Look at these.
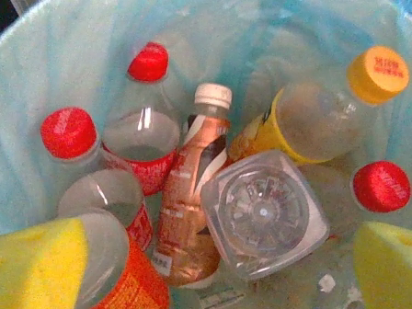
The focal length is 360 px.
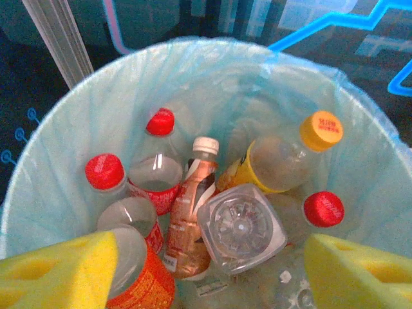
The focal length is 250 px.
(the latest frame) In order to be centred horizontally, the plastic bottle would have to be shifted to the left.
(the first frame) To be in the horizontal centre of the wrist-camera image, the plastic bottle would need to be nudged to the left.
